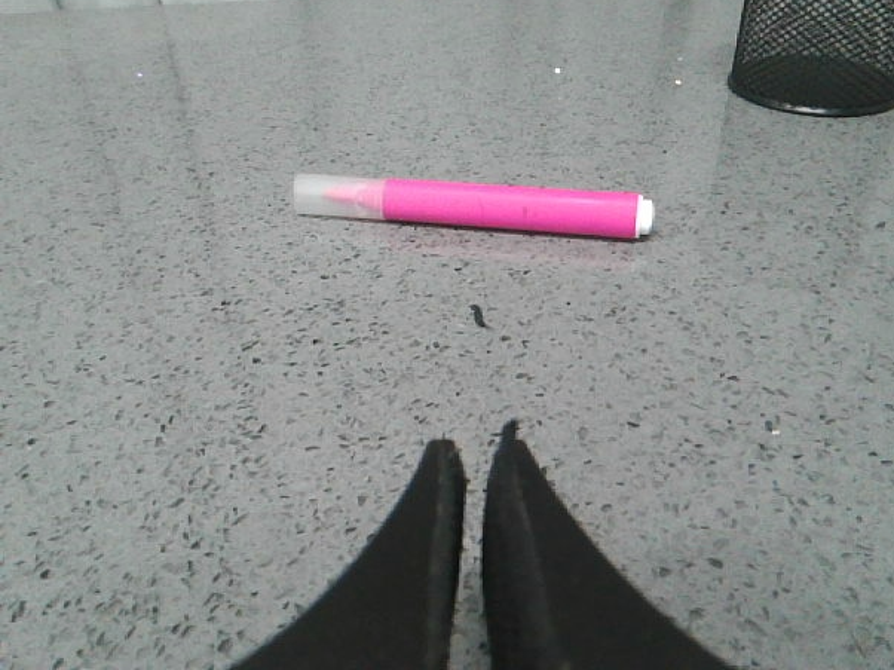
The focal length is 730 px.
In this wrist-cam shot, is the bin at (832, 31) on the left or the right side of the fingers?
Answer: Looks like right.
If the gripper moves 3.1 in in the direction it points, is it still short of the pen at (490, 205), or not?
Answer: yes
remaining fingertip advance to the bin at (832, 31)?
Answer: I'd say 25.5 cm.
